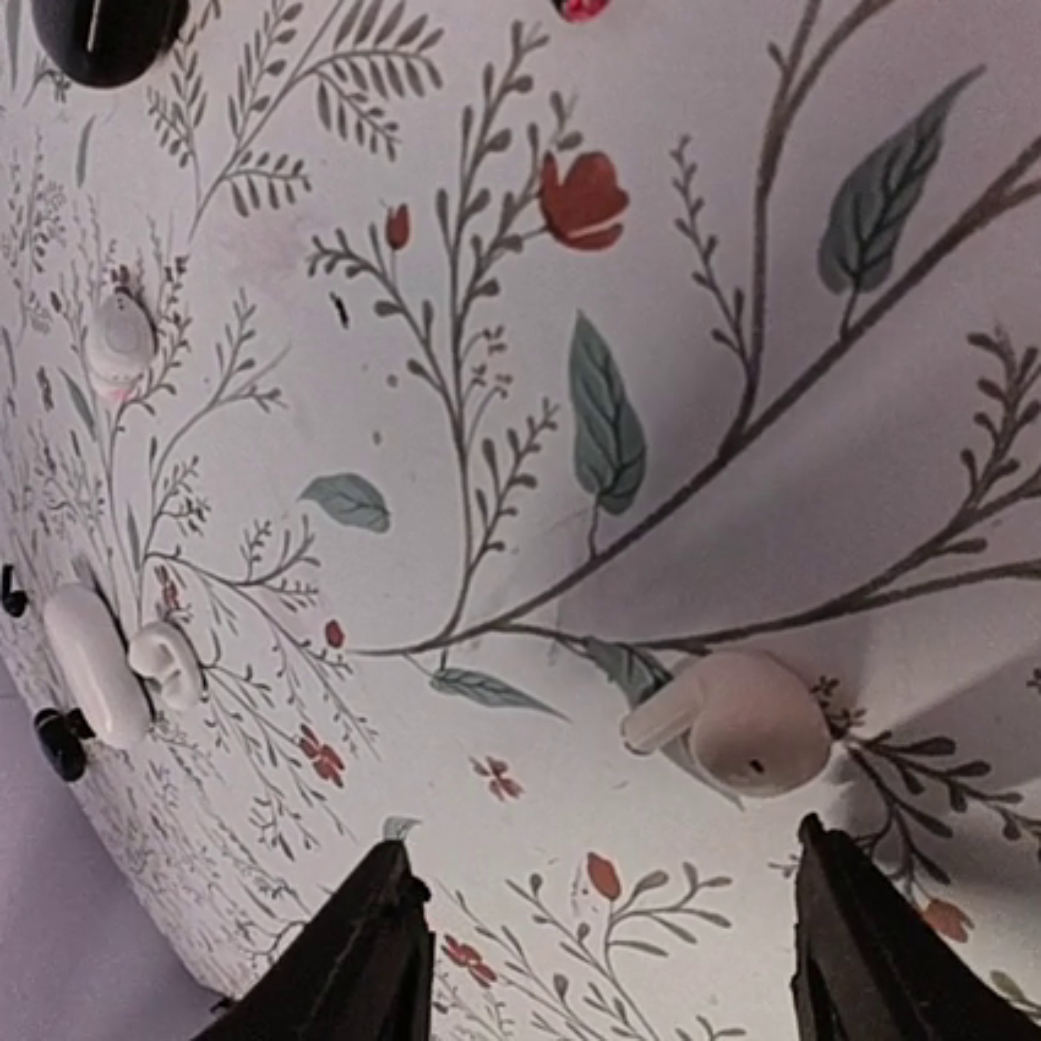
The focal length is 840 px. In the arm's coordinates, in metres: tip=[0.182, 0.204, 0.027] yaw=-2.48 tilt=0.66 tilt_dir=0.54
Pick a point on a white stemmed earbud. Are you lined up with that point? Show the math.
White stemmed earbud: at (750, 716)
Spot straight below the gripper: (699, 784)
Offset right in the picture ≈ 0.010 m
Offset up in the picture ≈ 0.020 m
Picture right, in the arm's axes = (cos(yaw), sin(yaw)) = (cos(-2.48), sin(-2.48)) = (-0.789, -0.614)
Picture up, in the arm's axes = (-sin(yaw), cos(yaw)) = (0.614, -0.789)
Move = offset right × picture right + offset up × picture up = 0.010 × (-0.789, -0.614) + 0.020 × (0.614, -0.789) = (0.004, -0.022) m
New position = tip + move = (0.182, 0.204) + (0.004, -0.022) = (0.186, 0.182) m
Distance to move = √(0.004² + (-0.022)²) = 0.022 m
Lined up (within 0.02 m)? 0.022 ≥ 0.02, so no
